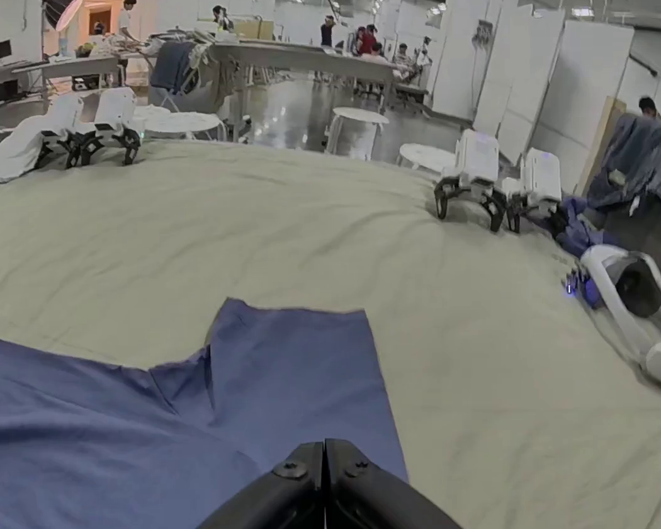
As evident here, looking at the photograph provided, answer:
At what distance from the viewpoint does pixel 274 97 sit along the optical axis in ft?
16.524

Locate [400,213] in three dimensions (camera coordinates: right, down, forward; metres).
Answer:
(0.135, -0.098, 0.676)

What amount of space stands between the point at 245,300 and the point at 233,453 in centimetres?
19.0

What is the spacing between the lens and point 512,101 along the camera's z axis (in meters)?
3.574

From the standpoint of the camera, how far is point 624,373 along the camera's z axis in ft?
1.226

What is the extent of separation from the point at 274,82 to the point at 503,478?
6510 millimetres

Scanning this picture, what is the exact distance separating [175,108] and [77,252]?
82.86 inches

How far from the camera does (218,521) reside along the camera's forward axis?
0.058 metres

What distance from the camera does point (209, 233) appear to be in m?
0.514

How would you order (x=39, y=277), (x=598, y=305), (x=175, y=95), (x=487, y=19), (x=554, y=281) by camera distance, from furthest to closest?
(x=487, y=19), (x=175, y=95), (x=554, y=281), (x=598, y=305), (x=39, y=277)

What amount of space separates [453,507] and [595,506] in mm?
155

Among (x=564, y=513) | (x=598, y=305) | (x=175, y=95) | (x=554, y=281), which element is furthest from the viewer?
(x=175, y=95)

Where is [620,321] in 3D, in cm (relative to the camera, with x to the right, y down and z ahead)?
(42.9, 7.7, 41.1)

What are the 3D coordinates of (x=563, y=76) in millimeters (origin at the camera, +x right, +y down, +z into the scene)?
(2309, -1919, 2777)

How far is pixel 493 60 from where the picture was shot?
433.2 cm

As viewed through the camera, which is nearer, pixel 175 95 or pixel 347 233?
pixel 347 233

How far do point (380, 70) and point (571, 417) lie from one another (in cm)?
213.0

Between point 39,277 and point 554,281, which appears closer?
point 39,277

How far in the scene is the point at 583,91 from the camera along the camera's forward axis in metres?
2.516

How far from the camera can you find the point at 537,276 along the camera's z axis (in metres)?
0.559

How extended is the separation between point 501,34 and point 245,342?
223.45 inches

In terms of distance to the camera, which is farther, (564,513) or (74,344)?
(74,344)

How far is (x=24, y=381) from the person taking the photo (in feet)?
0.810
